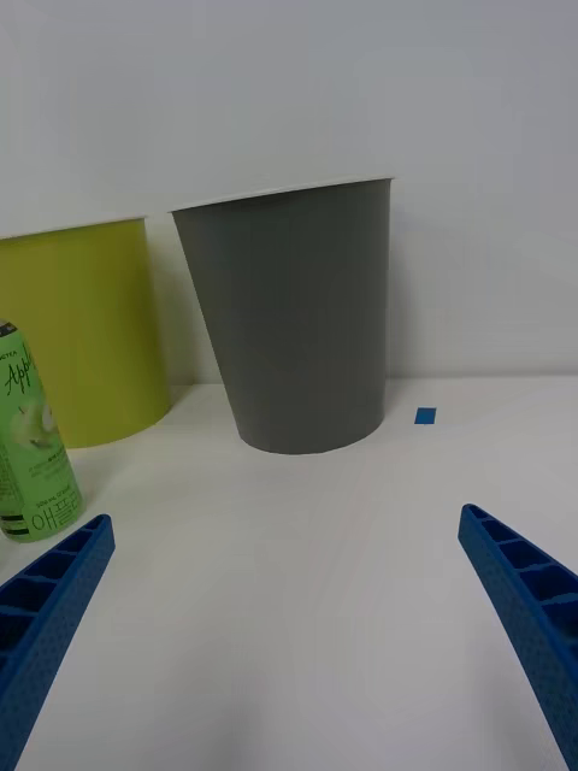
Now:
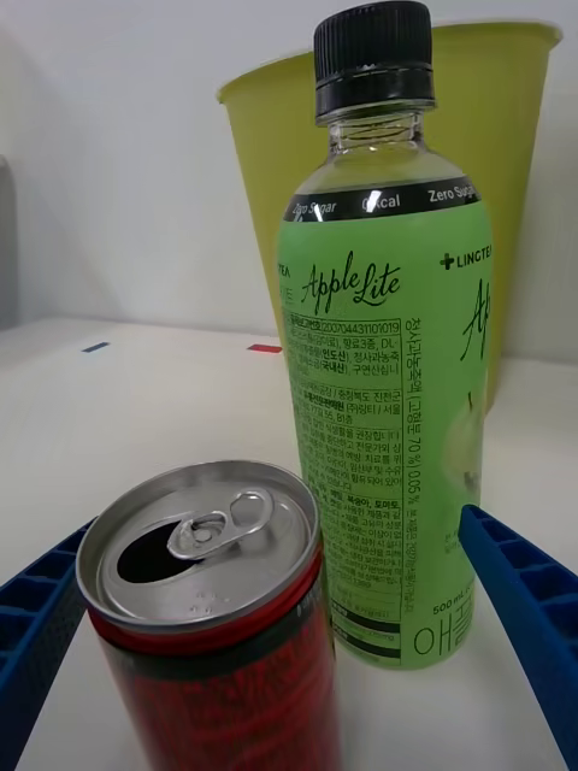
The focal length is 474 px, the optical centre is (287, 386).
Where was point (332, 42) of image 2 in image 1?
out of view
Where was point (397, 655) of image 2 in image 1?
[27, 532]
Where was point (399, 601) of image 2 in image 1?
[17, 503]
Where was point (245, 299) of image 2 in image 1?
hidden
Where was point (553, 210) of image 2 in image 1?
hidden
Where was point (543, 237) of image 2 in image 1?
[195, 308]
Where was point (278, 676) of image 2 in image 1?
out of view
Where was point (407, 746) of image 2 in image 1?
[23, 564]
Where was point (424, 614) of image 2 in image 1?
[32, 508]
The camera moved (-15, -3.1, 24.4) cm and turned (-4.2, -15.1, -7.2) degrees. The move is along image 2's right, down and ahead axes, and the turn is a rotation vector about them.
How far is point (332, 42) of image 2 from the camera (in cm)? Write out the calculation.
Same point in image 1: out of view, so can't triangulate
Depth by eye ≈ 11.3 cm
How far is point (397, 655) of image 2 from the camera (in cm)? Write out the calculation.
Same point in image 1: (27, 532)
Lens distortion: small
Corrected for the turn = (27, 532) rotated by (4.2, 15.1, 7.2) degrees = (163, 460)
Disparity in x = 163 − 397 = -234 px
Pixels from centre = 163 − 287 = -124 px
Depth = (focal length × move right − pixels from centre × move ahead) ÷ disparity = (474 × (-15) − (-124) × 24.4) ÷ (-234) = (-7110 − (-3025.6)) ÷ (-234) = -4084.4 ÷ (-234) = 17.5 cm
